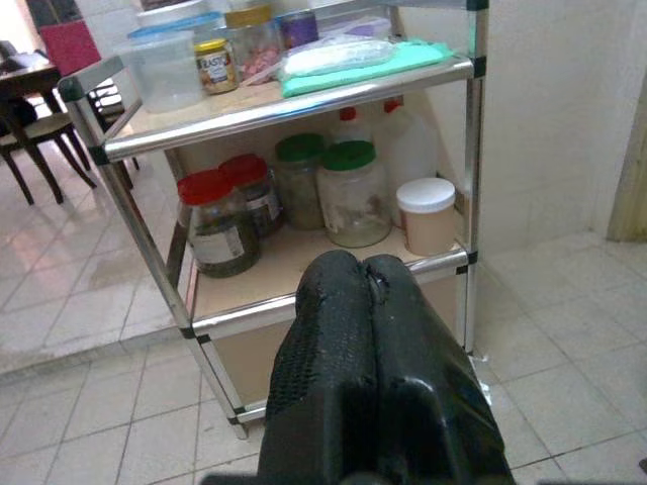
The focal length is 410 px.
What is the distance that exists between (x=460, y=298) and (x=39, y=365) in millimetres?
1103

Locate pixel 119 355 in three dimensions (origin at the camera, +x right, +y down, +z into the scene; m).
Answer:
(-0.581, 0.317, 1.151)

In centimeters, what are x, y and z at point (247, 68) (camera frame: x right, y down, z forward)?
(-14.2, -31.1, 73.4)

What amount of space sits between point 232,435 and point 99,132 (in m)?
0.685

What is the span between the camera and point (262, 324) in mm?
754

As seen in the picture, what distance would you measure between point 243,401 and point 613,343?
838mm

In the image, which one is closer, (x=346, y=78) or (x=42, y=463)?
(x=346, y=78)

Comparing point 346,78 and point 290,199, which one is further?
point 290,199

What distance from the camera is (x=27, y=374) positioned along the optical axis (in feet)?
3.662

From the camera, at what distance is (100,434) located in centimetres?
96.8

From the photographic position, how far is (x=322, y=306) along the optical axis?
6.9cm

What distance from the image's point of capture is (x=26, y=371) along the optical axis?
1.108 meters

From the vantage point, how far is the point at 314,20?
2.411 ft

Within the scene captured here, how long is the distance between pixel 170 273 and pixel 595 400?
87.8 cm

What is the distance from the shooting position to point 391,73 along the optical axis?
1.986 feet

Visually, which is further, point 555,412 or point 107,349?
point 107,349

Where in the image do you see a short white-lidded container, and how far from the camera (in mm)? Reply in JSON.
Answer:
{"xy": [430, 214], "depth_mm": 742}

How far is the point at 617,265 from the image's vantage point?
1.114 metres
